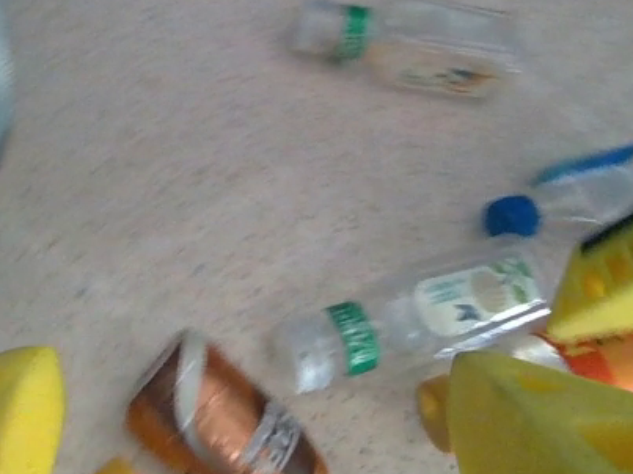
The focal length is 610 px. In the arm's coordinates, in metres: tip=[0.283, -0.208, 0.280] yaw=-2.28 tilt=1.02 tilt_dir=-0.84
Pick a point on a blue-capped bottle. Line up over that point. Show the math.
Blue-capped bottle: pixel (591, 187)
Spot straight below the gripper: (147, 473)
Gap right in the picture ≈ 0.273 m
Gap up in the picture ≈ 0.171 m
Picture right, in the arm's axes = (cos(yaw), sin(yaw)) = (cos(-2.28), sin(-2.28)) = (-0.651, -0.759)
Picture up, in the arm's axes = (-sin(yaw), cos(yaw)) = (0.759, -0.651)
Move = gap right * picture right + gap up * picture up = 0.273 * (-0.651, -0.759) + 0.171 * (0.759, -0.651) = (-0.048, -0.319) m
New position = tip + move = (0.283, -0.208) + (-0.048, -0.319) = (0.235, -0.527) m
Distance to move = sqrt((-0.048)^2 + (-0.319)^2) = 0.323 m
Already lined up (within 0.02 m)? 0.323 >= 0.02, so no
